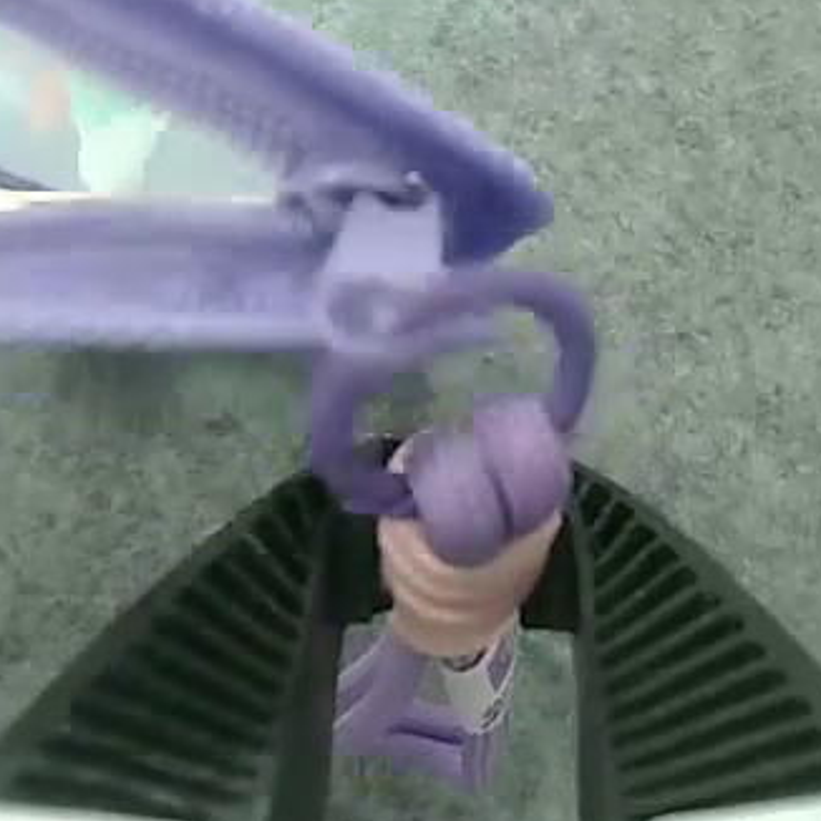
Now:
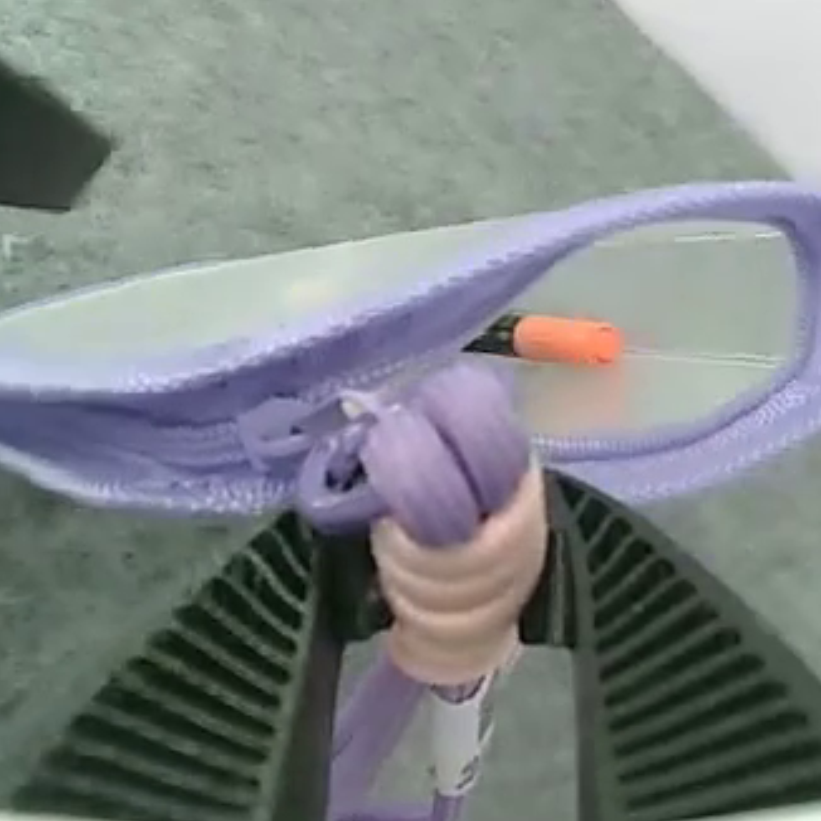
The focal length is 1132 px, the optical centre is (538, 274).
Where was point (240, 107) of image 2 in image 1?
[714, 255]
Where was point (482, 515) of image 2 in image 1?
moved
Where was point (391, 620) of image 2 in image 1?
on the gripper
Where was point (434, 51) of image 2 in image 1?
out of view
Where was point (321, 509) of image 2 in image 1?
moved
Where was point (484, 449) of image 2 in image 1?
moved
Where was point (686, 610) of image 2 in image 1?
on the gripper
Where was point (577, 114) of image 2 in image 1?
out of view
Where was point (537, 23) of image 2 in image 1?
out of view
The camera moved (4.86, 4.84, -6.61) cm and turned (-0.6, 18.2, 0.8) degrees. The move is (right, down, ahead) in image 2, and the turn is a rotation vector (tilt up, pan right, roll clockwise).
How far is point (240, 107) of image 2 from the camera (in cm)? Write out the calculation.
Same point in image 1: (714, 255)
Lens distortion: small
With the camera's turn undone = (714, 255) rotated by (0.6, -18.2, -0.8) degrees = (351, 243)
Parallax in y = 243 - 107 = 136 px
Pixels from centre = 243 - 274 = -31 px
Depth = (focal length · move down - pixels from centre · move ahead) / parallax = (1132 · 4.84 - (-31) · (-6.61)) / 136 = (5478.88 - 204.91) / 136 = 5273.97 / 136 = 38.8 cm
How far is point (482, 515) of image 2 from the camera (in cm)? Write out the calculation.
Same point in image 1: it moved, so can't triangulate
Depth by eye ≈ 11.2 cm
